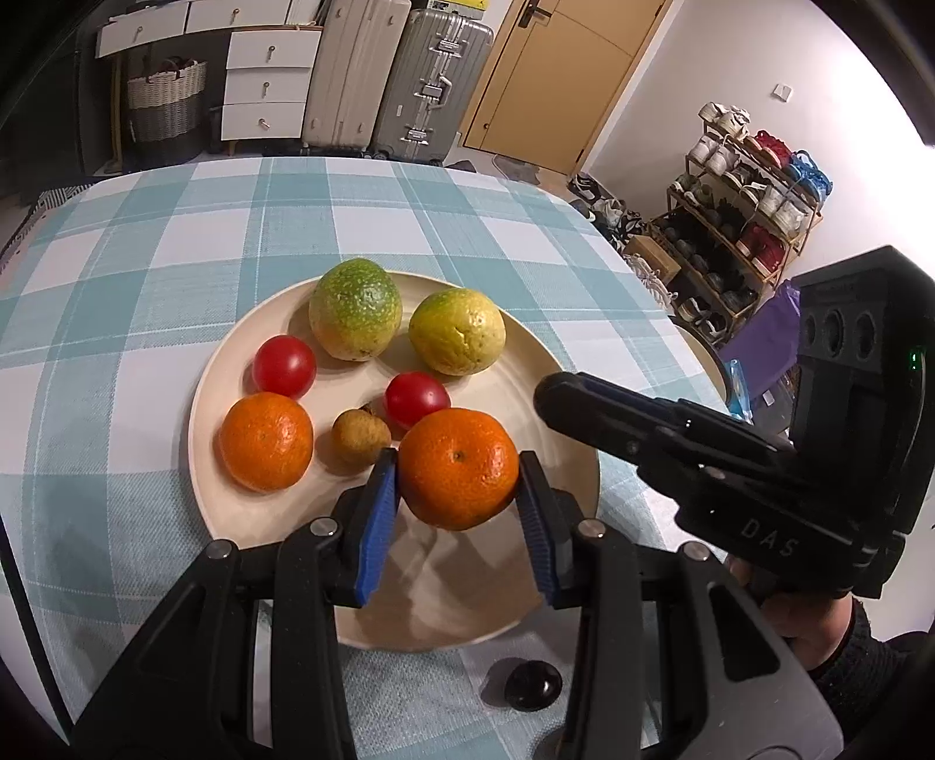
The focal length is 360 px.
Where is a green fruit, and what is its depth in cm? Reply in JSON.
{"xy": [355, 309], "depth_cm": 16.0}
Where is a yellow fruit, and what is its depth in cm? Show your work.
Pixel: (456, 331)
Edge pixels: (412, 345), (503, 318)
Apparent size = √((503 − 412)² + (345 − 318)²) = 95 px
True size ≈ 4.9 cm
Distance from the camera = focal length × true size / apparent size = 360 × 4.9 / 95 = 18.6 cm
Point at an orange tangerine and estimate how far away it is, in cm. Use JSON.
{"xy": [459, 467], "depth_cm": 10.3}
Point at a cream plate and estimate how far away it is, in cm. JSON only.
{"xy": [529, 374], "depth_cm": 21.7}
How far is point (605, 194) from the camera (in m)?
1.957
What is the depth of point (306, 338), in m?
0.185
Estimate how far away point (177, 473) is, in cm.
12.4
